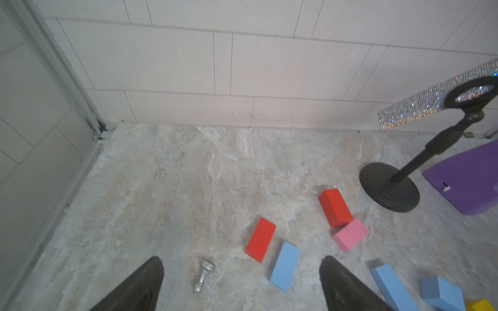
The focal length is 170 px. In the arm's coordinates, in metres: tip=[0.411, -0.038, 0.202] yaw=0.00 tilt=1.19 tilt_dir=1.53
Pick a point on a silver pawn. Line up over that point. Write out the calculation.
Silver pawn: pixel (208, 267)
Spot straight below the gripper: (230, 299)
Error right in the picture ~ -0.032 m
Error up in the picture ~ 0.032 m
Picture right, in the arm's axes = (cos(yaw), sin(yaw)) = (cos(0.00), sin(0.00)) = (1.000, 0.000)
Picture up, in the arm's axes = (-sin(yaw), cos(yaw)) = (0.000, 1.000)
Move = error right * picture right + error up * picture up = -0.032 * (1.000, 0.000) + 0.032 * (0.000, 1.000) = (-0.032, 0.032) m
Goal = tip + move = (0.411, -0.038) + (-0.032, 0.032) = (0.379, -0.006) m
Length of the move = sqrt((-0.032)**2 + 0.032**2) = 0.045 m
Lined up before the move (within 0.02 m)? 0.045 >= 0.02, so no
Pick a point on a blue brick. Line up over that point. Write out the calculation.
Blue brick: pixel (282, 275)
Spot straight below the gripper: (230, 299)
Error right in the picture ~ 0.074 m
Error up in the picture ~ 0.025 m
Picture right, in the arm's axes = (cos(yaw), sin(yaw)) = (cos(0.00), sin(0.00)) = (1.000, 0.000)
Picture up, in the arm's axes = (-sin(yaw), cos(yaw)) = (0.000, 1.000)
Move = error right * picture right + error up * picture up = 0.074 * (1.000, 0.000) + 0.025 * (0.000, 1.000) = (0.074, 0.025) m
Goal = tip + move = (0.411, -0.038) + (0.074, 0.025) = (0.485, -0.013) m
Length of the move = sqrt(0.074**2 + 0.025**2) = 0.078 m
Lined up before the move (within 0.02 m)? 0.078 >= 0.02, so no
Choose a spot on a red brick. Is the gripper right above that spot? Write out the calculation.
Red brick: pixel (339, 217)
Spot straight below the gripper: (230, 299)
Error right in the picture ~ 0.180 m
Error up in the picture ~ 0.103 m
Picture right, in the arm's axes = (cos(yaw), sin(yaw)) = (cos(0.00), sin(0.00)) = (1.000, 0.000)
Picture up, in the arm's axes = (-sin(yaw), cos(yaw)) = (0.000, 1.000)
Move = error right * picture right + error up * picture up = 0.180 * (1.000, 0.000) + 0.103 * (0.000, 1.000) = (0.180, 0.103) m
Goal = tip + move = (0.411, -0.038) + (0.180, 0.103) = (0.591, 0.065) m
Length of the move = sqrt(0.180**2 + 0.103**2) = 0.207 m
Lined up (within 0.02 m)? 0.207 >= 0.02, so no
